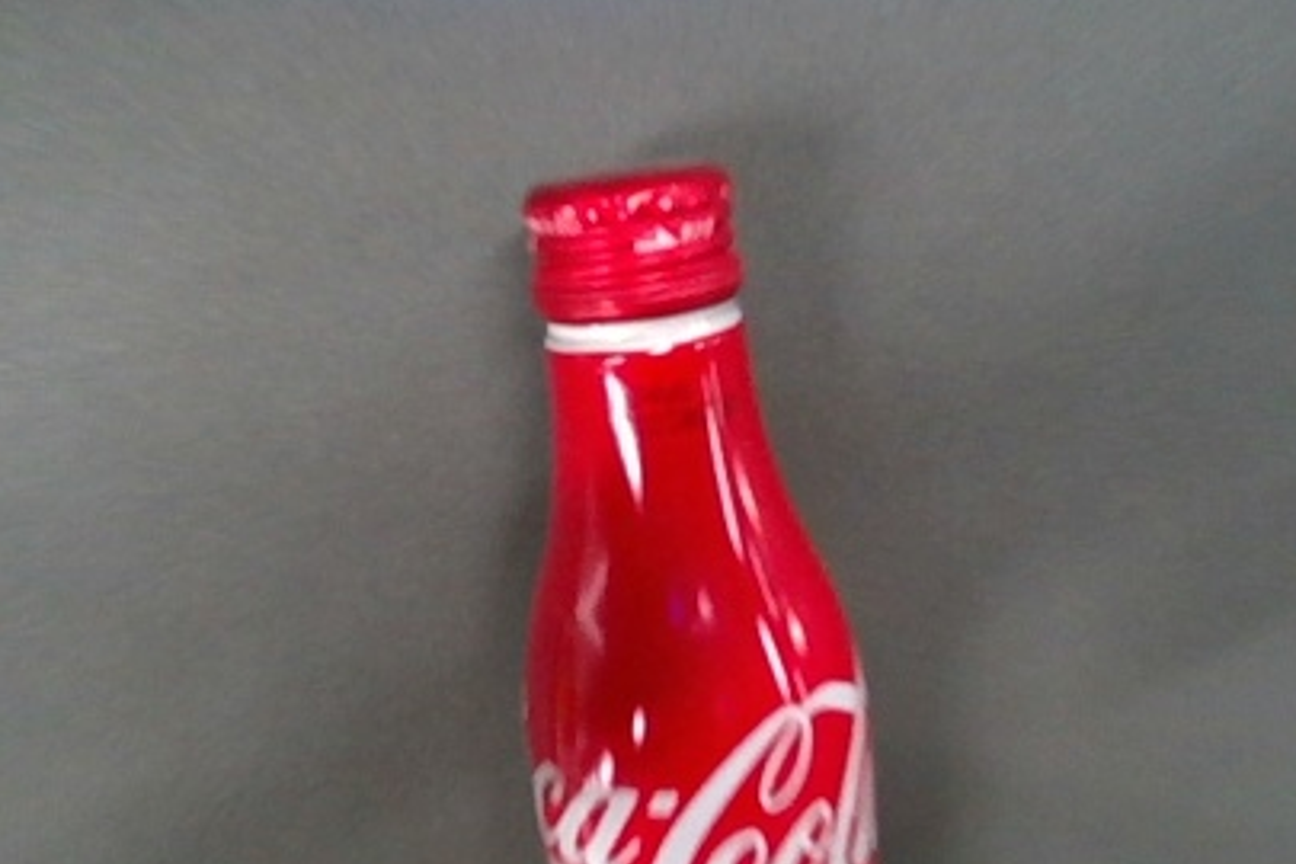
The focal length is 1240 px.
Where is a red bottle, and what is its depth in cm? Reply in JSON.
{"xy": [696, 686], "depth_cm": 15.9}
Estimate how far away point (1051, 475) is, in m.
0.195
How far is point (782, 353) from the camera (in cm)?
18.8
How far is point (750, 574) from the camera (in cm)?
16.0
